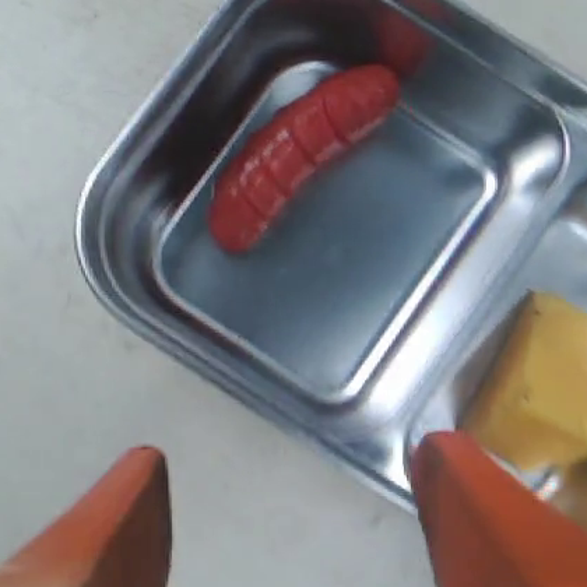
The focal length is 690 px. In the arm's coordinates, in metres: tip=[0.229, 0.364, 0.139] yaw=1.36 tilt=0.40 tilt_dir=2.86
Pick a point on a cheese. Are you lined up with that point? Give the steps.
Cheese: pixel (541, 406)
Where the gripper would land: (285, 429)
Offset right in the image ~ 0.085 m
Offset up in the image ~ 0.007 m
Image right, in the arm's axes = (cos(yaw), sin(yaw)) = (cos(1.36), sin(1.36)) = (0.209, 0.978)
Image up, in the arm's axes = (-sin(yaw), cos(yaw)) = (-0.978, 0.209)
Move = offset right * image right + offset up * image up = 0.085 * (0.209, 0.978) + 0.007 * (-0.978, 0.209) = (0.011, 0.085) m
Goal = tip + move = (0.229, 0.364) + (0.011, 0.085) = (0.240, 0.449) m
Distance to move = sqrt(0.011**2 + 0.085**2) = 0.086 m
Lined up (within 0.02 m)? 0.086 >= 0.02, so no
